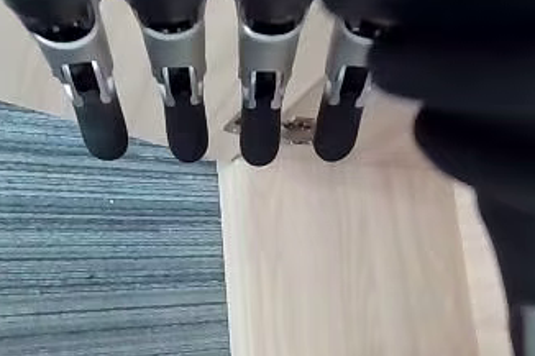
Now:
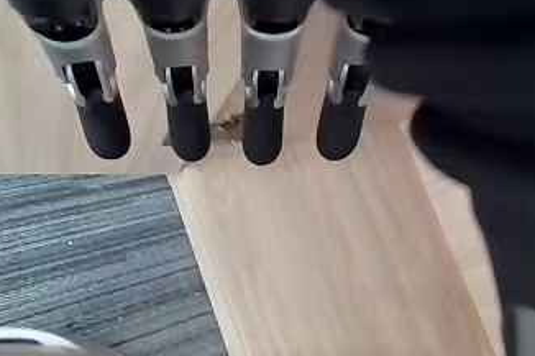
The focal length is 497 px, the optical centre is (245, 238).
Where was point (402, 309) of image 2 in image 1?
[410, 352]
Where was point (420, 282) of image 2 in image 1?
[434, 332]
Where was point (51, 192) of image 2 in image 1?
hidden
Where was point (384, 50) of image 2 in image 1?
on the gripper
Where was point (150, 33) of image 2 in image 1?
on the gripper
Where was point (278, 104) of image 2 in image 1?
on the gripper
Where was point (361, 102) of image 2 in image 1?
on the gripper
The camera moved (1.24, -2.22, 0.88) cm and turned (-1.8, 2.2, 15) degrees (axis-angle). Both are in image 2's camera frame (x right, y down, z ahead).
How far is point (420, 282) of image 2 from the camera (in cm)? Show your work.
In image 1: (434, 332)
Lens distortion: small
Corrected for the turn = (434, 332) rotated by (1.8, -2.2, -15) degrees = (427, 266)
Shift in y = 266 - 282 = -16 px
Pixels from centre = 266 - 238 = 28 px
Depth = (focal length * move down - pixels from centre * move ahead) / shift = (497 * (-2.22) - 28 * 0.88) / (-16) = (-1103.34 - 24.64) / (-16) = -1127.98 / (-16) = 70.5 cm
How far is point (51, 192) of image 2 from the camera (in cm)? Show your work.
In image 1: hidden, so can't triangulate
Estimated depth ~ 62.0 cm
